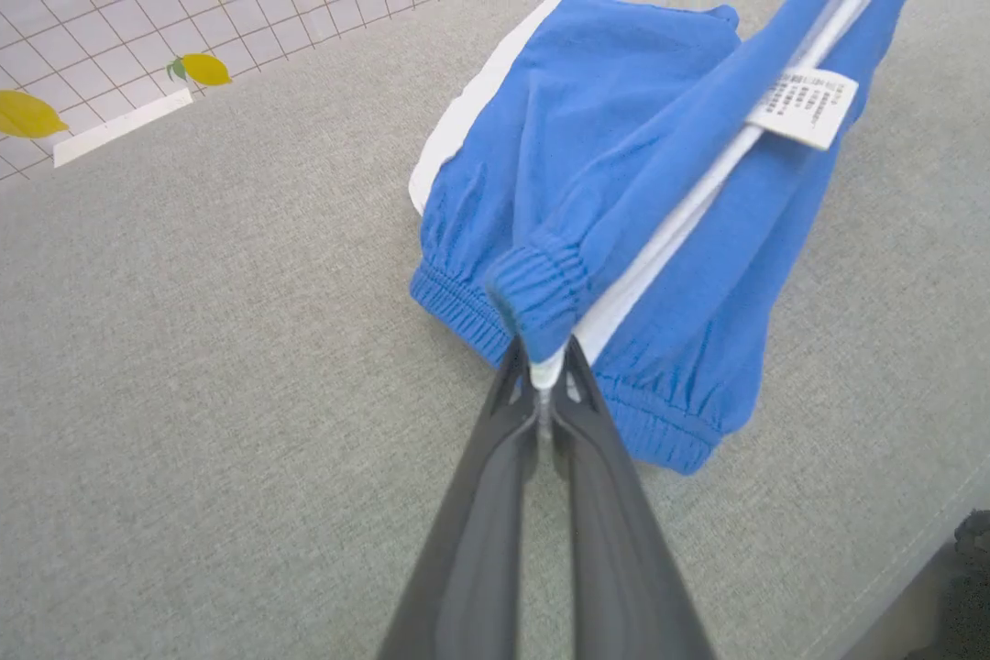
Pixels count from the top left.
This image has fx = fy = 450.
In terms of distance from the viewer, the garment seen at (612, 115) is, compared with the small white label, farther.
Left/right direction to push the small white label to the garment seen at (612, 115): left.
